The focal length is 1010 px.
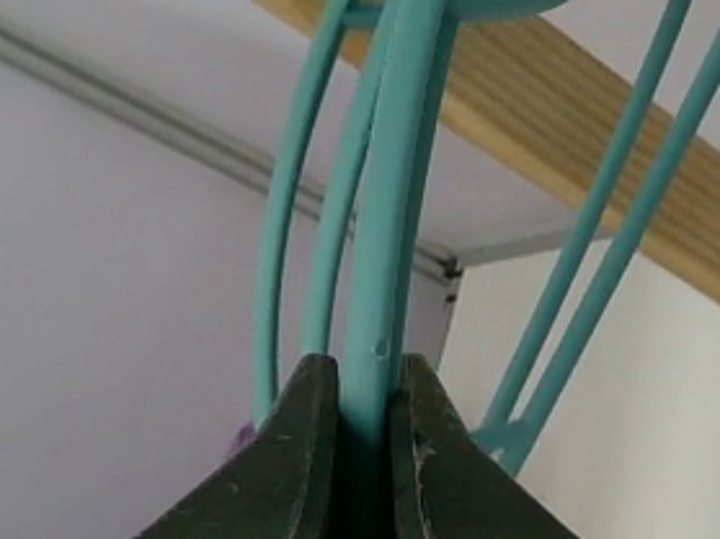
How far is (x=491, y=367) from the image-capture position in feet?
3.165

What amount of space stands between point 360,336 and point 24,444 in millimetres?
840

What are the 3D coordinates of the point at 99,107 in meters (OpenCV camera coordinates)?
(-0.244, -0.153, 0.953)

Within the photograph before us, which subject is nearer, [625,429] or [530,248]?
[625,429]

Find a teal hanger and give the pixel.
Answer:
(401, 161)

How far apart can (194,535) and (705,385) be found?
711 millimetres

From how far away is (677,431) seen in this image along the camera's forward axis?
2.441ft

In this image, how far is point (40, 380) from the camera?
0.905m

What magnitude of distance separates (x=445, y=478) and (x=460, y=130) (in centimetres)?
21.9

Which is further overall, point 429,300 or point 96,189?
point 429,300

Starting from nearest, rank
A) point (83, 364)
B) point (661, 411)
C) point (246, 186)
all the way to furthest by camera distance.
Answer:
point (661, 411) → point (83, 364) → point (246, 186)

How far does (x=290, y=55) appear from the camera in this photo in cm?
81.4

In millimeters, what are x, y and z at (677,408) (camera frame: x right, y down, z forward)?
(238, 104, 754)

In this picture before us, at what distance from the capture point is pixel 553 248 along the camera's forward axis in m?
0.964

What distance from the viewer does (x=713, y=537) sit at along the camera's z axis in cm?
68.1

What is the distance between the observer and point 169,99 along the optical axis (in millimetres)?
956

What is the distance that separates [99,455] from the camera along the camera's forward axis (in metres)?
0.928

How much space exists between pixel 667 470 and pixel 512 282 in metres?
0.300
